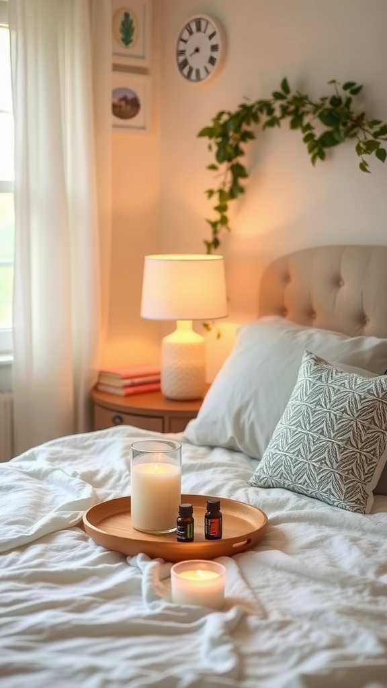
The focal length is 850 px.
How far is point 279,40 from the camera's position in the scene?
306 cm

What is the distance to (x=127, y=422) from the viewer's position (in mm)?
3148

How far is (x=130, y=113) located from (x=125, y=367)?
106 centimetres

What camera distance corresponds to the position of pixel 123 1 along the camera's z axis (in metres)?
3.45

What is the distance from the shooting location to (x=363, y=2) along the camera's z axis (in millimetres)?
2754

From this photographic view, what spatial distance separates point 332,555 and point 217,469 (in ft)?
2.10

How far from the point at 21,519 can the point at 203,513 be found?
421mm

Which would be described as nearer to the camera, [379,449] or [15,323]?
[379,449]

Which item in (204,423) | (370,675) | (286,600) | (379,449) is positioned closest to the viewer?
(370,675)

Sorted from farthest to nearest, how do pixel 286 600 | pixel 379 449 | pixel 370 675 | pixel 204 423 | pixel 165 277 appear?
pixel 165 277 > pixel 204 423 > pixel 379 449 > pixel 286 600 > pixel 370 675

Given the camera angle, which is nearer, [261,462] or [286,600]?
[286,600]

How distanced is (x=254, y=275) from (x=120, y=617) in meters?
2.00

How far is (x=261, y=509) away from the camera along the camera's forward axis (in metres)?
2.01

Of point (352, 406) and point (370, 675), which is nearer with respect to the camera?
point (370, 675)

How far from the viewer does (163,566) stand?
5.50 ft

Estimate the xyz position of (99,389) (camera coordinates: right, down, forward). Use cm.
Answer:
(-38, 18, 338)

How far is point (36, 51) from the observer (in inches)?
123

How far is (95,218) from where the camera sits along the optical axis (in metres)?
3.30

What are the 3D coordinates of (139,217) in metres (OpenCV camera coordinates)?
(-0.23, -0.55, 3.66)

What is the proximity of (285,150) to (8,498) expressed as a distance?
1.69 metres

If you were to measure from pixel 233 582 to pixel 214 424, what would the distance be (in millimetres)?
959

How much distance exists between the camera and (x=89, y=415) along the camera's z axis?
341 centimetres

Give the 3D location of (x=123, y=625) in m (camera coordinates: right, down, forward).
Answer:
(-0.12, 0.47, 1.42)
